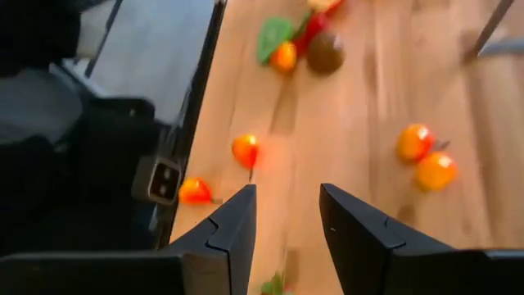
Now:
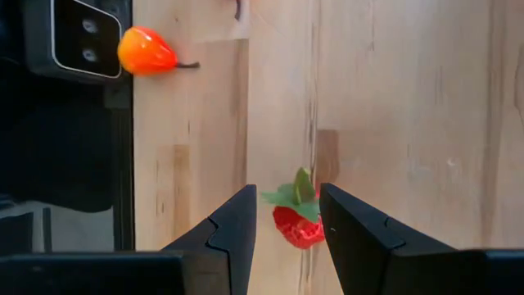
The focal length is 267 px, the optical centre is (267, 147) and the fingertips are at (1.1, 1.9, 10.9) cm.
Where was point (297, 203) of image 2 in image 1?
[272, 293]
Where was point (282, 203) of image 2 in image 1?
[264, 291]
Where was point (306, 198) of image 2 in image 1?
[278, 291]
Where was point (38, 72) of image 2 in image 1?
[135, 197]
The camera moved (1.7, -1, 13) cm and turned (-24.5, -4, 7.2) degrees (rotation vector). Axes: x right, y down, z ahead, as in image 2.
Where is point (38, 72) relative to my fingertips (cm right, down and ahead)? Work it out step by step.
Same point in image 1: (135, 197)
Lens distortion: small
Without the rotation = (135, 197) rotated by (24.5, 4, -7.2) degrees = (157, 96)
Disparity in x = 157 - 38 = 119 px
Pixels from centre = 157 - 267 = -110 px
Depth = (focal length · move right - pixels from centre · move ahead) / disparity = (267 · 1.7 - (-110) · 13) / 119 = (453.9 - (-1430)) / 119 = 1883.9 / 119 = 15.8 cm
Right of the camera ≈ -13.8 cm
Down from the camera ≈ -4.5 cm
Offset = (right, down, depth) - fingertips = (-13.8, -4.5, 15.8) - (1.1, 1.9, 10.9) = (-14.9, -6.4, 4.9) cm
If I closed now, would that point be between the fingertips? no
